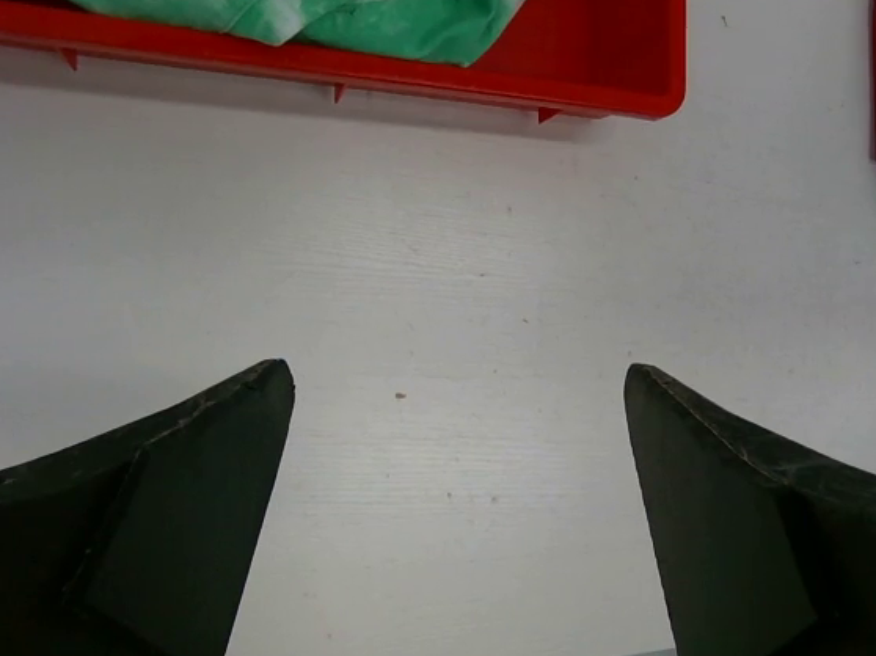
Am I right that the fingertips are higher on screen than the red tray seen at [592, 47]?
no
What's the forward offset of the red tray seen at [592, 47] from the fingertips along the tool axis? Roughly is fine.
36 centimeters
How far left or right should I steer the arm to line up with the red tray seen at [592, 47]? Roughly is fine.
9 centimeters right
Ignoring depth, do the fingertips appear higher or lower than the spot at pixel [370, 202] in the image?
lower
